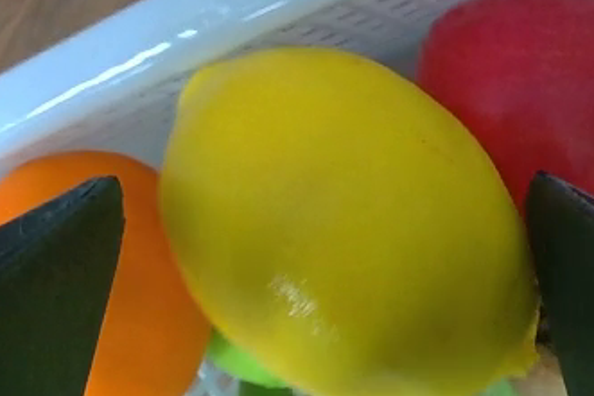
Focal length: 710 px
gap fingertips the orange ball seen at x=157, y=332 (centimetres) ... 5.8
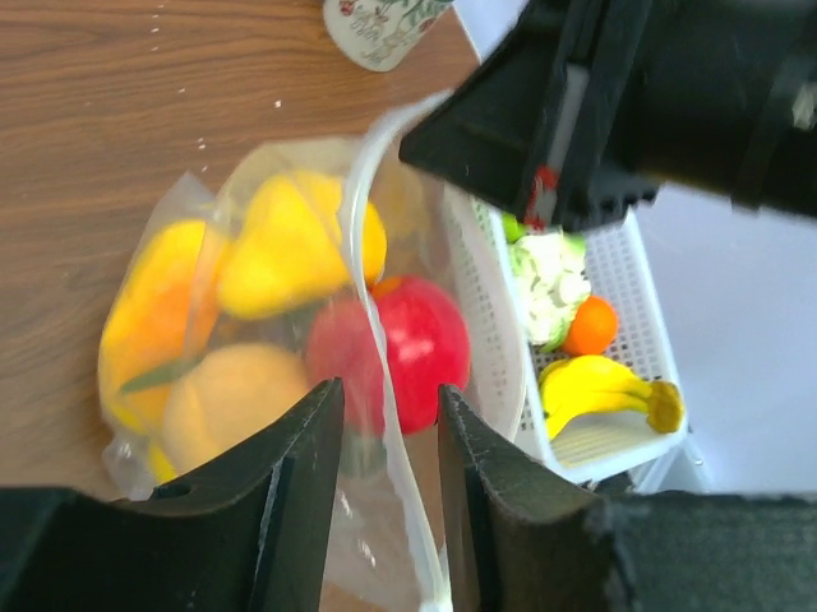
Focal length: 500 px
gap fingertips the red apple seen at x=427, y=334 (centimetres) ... 8.4
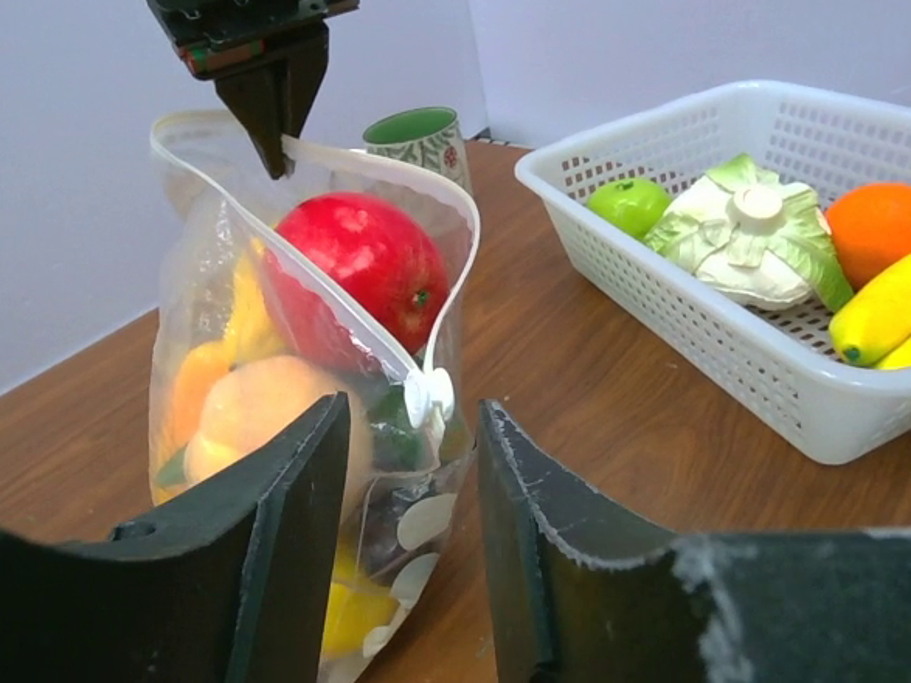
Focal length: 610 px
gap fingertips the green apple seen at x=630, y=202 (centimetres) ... 37.7
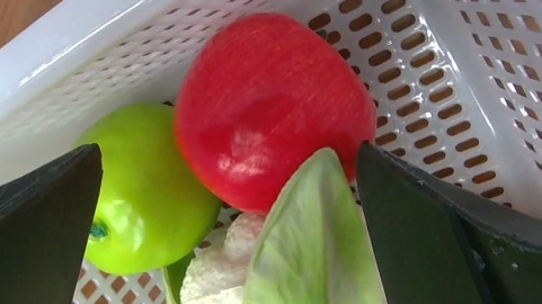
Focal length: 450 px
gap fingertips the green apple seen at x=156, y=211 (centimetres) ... 5.1
